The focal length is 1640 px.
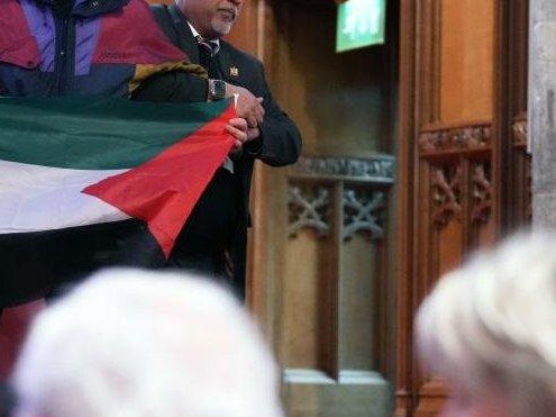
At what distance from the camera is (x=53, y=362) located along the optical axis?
1097 mm

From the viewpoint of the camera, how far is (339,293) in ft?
25.5

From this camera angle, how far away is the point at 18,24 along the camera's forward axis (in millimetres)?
3924

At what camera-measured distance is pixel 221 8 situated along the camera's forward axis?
4.30 meters

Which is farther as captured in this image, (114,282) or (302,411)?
(302,411)

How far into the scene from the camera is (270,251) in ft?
24.8

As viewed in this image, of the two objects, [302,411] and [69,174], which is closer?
[69,174]

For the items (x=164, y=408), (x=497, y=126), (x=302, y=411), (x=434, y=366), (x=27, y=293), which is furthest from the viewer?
(x=302, y=411)

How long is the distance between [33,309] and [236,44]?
2.63 m

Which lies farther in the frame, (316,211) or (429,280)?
(316,211)

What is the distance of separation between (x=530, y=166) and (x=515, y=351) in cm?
466

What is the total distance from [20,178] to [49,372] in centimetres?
300

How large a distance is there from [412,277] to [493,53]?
958 mm

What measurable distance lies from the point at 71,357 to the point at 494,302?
35 cm

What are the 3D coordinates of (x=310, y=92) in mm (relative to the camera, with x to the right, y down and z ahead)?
(153, -543, 7706)

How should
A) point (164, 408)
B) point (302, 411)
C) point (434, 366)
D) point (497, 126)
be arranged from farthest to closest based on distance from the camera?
point (302, 411) > point (497, 126) > point (434, 366) > point (164, 408)

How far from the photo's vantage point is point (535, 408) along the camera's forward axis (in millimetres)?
1273

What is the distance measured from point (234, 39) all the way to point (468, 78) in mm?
1456

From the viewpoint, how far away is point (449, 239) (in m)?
6.41

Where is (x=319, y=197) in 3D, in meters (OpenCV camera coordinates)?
(0.19, -0.05, 7.72)

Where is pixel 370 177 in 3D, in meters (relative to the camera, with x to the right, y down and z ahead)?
(0.44, -0.15, 7.80)

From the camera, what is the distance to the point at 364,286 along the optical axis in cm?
792

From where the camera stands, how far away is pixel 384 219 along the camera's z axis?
311 inches
